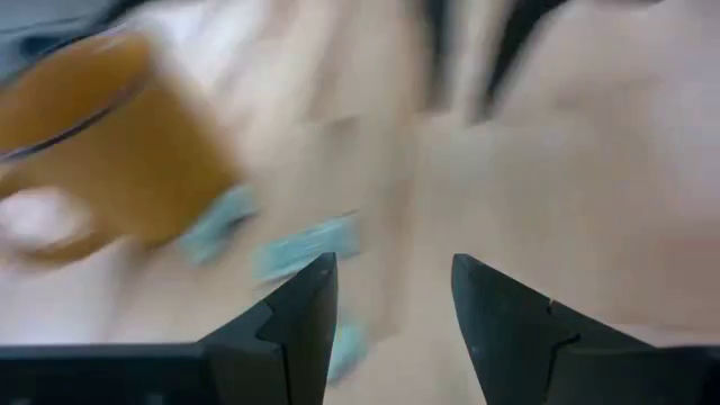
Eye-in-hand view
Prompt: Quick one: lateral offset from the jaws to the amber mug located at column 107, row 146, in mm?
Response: Maybe 136 mm to the left.

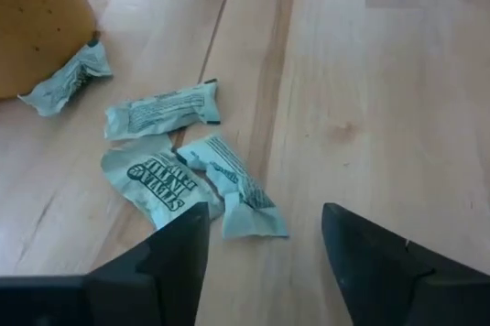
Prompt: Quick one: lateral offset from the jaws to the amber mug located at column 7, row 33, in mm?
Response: Maybe 126 mm to the left.

